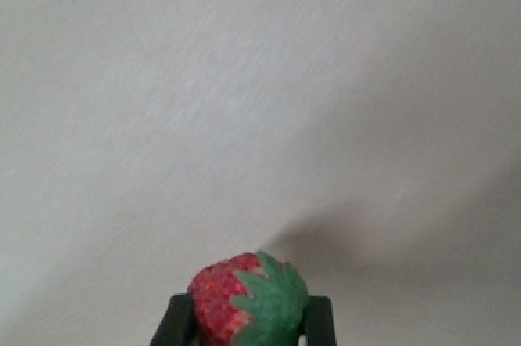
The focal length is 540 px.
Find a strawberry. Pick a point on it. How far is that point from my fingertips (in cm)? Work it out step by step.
Where the fingertips would meet: at (253, 327), depth ≈ 16.4 cm
Strawberry: at (250, 296), depth ≈ 14.6 cm
Ahead = object depth - fingertip depth = 14.6 - 16.4 = -1.8 cm
Right of the fingertips ≈ 0.0 cm
Down from the fingertips ≈ -1.5 cm
Straight-line distance = √(ahead² + right² + down²) = √((-1.8)² + 0.0² + (-1.5)²) = 2.3 cm
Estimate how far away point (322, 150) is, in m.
0.204
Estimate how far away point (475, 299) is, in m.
0.200
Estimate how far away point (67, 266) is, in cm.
22.6
